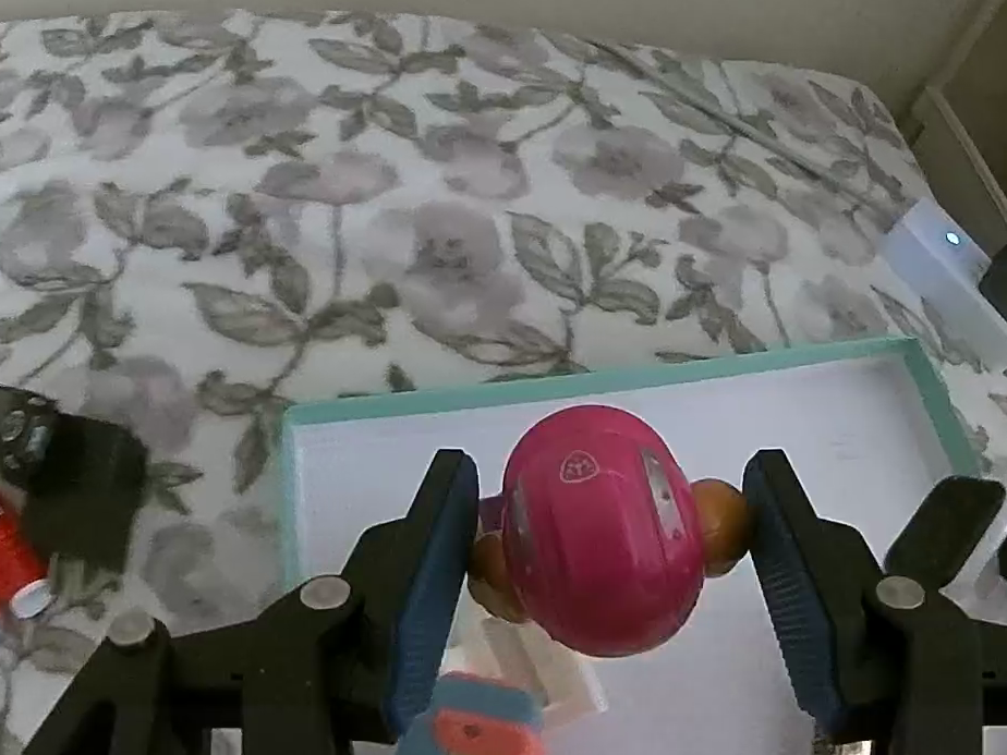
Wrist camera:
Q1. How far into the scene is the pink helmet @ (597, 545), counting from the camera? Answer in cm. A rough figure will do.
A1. Close to 9 centimeters.

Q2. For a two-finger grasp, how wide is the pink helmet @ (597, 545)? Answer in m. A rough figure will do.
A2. It's about 0.03 meters across.

